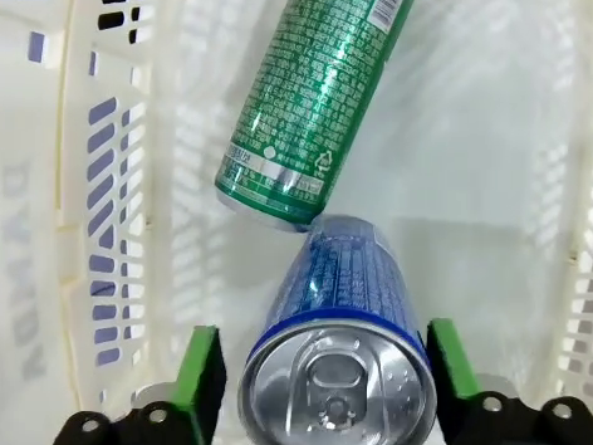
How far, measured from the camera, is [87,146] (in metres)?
0.165

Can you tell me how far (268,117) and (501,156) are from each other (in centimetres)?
12.3

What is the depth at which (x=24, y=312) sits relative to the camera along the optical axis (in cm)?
13.0

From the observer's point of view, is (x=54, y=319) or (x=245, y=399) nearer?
(x=245, y=399)

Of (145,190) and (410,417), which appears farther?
(145,190)

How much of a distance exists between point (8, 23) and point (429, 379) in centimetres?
15.3

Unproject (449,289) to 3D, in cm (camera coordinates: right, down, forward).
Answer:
(8.2, 3.6, 23.4)

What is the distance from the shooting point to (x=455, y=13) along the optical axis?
20.8cm

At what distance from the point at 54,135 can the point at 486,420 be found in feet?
0.515

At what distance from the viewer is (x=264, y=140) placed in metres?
0.183

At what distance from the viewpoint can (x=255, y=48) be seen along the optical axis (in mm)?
222

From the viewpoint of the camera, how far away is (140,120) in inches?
8.45

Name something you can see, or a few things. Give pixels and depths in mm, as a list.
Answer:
- blue can [346,284]: 127 mm

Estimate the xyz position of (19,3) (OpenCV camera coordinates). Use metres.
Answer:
(-0.085, -0.066, 0.109)

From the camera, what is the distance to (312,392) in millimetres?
108

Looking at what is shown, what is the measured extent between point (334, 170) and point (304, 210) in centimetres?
2.2

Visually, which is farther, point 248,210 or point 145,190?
point 145,190

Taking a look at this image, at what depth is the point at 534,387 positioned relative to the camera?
23.6cm
